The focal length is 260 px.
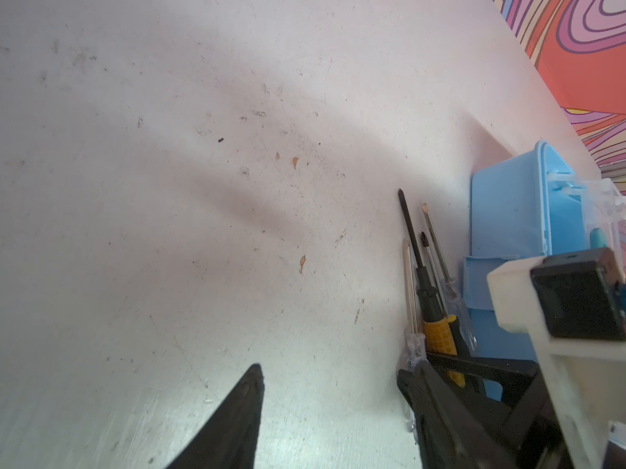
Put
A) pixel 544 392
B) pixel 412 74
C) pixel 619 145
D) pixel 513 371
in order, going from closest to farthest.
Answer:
pixel 544 392
pixel 513 371
pixel 412 74
pixel 619 145

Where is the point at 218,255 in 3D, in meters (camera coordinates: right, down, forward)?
(-0.051, 0.011, 0.150)

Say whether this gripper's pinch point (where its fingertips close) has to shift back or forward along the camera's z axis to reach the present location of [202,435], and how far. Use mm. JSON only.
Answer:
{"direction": "back", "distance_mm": 28}

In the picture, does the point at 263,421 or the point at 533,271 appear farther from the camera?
the point at 263,421

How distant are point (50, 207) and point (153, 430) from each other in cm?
10.2

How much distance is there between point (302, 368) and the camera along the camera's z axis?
0.165m

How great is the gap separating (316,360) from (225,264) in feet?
0.266

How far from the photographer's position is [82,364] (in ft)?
0.393

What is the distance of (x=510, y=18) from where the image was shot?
432 millimetres

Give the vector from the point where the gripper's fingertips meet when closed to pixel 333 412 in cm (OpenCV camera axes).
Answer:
(0.6, 5.9, 7.7)

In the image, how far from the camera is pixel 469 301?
0.243 meters

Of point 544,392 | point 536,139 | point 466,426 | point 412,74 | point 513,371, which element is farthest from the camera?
point 536,139

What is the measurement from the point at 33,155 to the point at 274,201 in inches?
4.14

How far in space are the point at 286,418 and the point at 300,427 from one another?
12 millimetres

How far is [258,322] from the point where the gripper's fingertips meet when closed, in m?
0.072

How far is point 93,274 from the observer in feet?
0.408

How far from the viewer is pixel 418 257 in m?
0.221

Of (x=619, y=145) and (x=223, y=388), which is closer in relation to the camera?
(x=223, y=388)

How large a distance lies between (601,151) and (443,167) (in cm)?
71.4

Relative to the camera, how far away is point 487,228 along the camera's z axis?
0.257 meters

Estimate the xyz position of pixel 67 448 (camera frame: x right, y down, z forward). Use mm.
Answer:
(-97, 79, 115)

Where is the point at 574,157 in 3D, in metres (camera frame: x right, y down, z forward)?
(0.570, -0.158, 0.517)

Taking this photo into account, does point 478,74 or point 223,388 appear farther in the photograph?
point 478,74

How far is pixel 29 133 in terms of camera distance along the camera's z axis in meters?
0.120

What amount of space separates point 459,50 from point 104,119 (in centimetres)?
37.6

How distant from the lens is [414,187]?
238 millimetres

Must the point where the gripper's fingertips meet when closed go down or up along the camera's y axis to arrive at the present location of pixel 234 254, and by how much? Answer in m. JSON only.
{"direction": "up", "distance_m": 0.039}
